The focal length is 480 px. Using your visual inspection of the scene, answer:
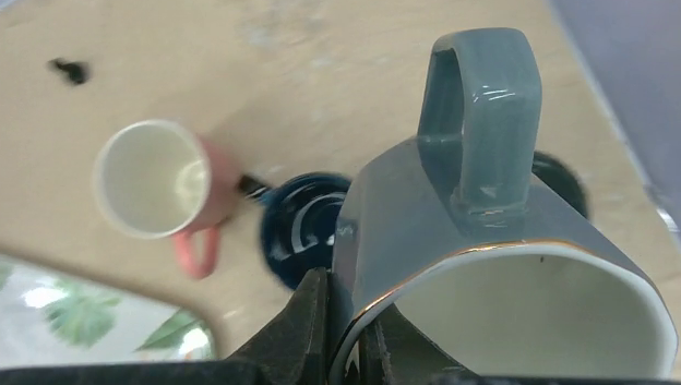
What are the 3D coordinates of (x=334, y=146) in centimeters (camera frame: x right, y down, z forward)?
(-0.5, -4.0, 42.2)

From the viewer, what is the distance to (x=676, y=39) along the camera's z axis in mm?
330

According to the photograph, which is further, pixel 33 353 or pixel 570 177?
pixel 33 353

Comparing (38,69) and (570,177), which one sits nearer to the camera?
(570,177)

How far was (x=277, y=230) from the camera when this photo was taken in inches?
13.81

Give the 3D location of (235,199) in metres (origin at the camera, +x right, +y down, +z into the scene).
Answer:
(-0.089, 0.006, 0.404)

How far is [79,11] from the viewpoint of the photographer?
459 millimetres

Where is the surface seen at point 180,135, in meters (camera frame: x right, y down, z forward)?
(-0.111, -0.039, 0.334)

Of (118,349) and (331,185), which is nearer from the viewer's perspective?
(331,185)

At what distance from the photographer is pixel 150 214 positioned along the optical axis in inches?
14.65

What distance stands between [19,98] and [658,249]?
593 millimetres

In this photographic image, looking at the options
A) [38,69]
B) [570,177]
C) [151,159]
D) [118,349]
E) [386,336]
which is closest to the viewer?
[386,336]

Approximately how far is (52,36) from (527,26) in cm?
43.5

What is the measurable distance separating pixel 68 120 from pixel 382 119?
0.967 ft

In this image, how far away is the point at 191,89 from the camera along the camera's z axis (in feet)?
1.45

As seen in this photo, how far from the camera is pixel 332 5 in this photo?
431mm

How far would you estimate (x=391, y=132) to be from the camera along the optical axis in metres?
0.42

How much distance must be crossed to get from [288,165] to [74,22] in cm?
24.7

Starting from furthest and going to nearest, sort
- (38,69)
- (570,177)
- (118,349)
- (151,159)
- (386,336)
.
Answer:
1. (38,69)
2. (118,349)
3. (151,159)
4. (570,177)
5. (386,336)

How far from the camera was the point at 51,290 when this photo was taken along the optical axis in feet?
1.44

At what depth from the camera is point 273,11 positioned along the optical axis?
1.435 feet

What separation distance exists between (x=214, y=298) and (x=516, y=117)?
38.4cm

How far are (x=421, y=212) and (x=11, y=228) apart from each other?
1.565 ft
